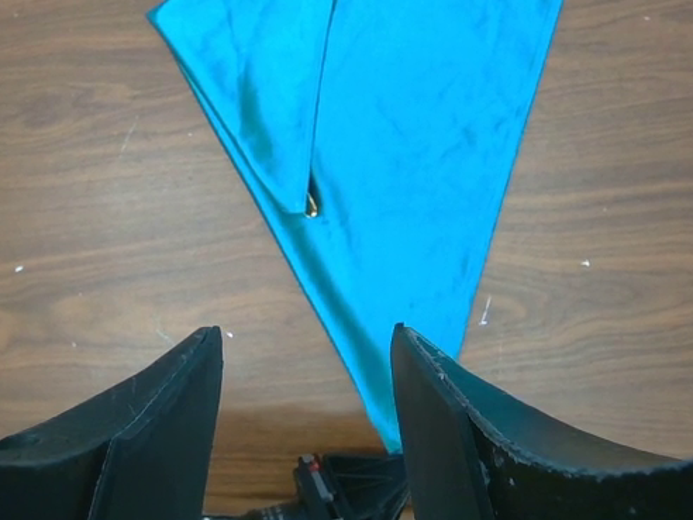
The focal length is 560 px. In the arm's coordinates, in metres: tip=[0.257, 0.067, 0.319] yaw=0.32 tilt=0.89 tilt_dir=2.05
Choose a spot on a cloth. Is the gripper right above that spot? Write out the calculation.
Cloth: pixel (362, 58)
Spot straight below the gripper: (384, 289)
Offset right in the picture: about -0.016 m
Offset up in the picture: about 0.186 m
Picture right, in the arm's axes = (cos(yaw), sin(yaw)) = (cos(0.32), sin(0.32)) = (0.949, 0.315)
Picture up, in the arm's axes = (-sin(yaw), cos(yaw)) = (-0.315, 0.949)
Move = offset right * picture right + offset up * picture up = -0.016 * (0.949, 0.315) + 0.186 * (-0.315, 0.949) = (-0.074, 0.171) m
Target = tip + move = (0.257, 0.067) + (-0.074, 0.171) = (0.183, 0.238) m
Distance to move = sqrt((-0.074)^2 + 0.171^2) = 0.186 m
Lined up (within 0.02 m)? 0.186 >= 0.02, so no
